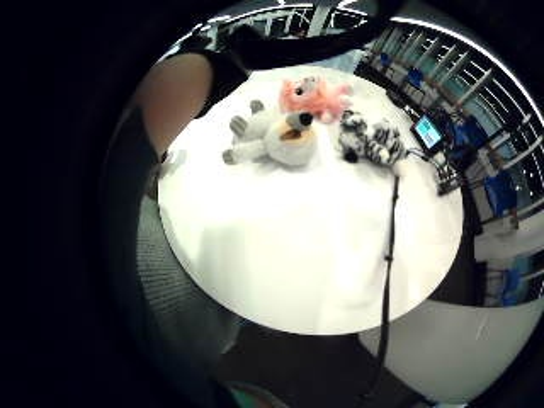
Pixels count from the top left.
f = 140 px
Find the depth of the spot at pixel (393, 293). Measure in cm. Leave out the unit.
18.9
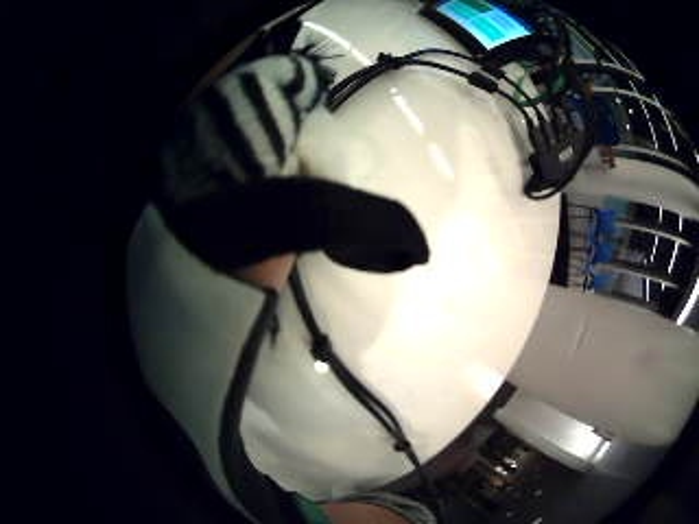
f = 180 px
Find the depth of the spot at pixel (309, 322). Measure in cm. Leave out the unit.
7.5
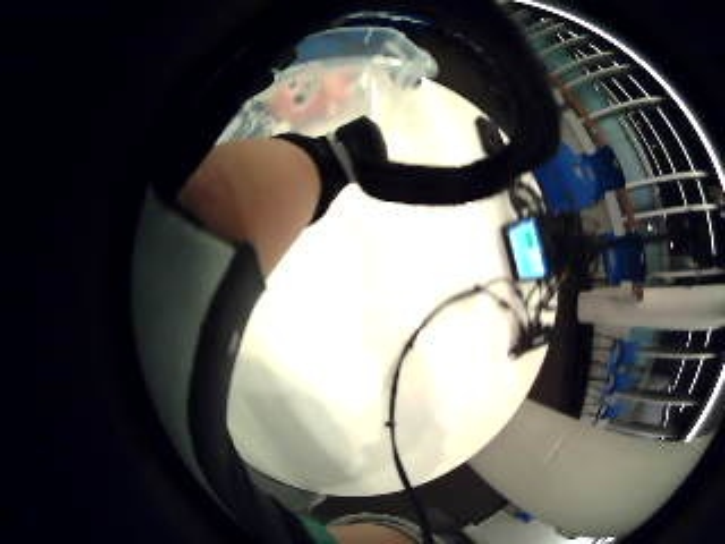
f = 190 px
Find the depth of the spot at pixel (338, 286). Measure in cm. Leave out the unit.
22.7
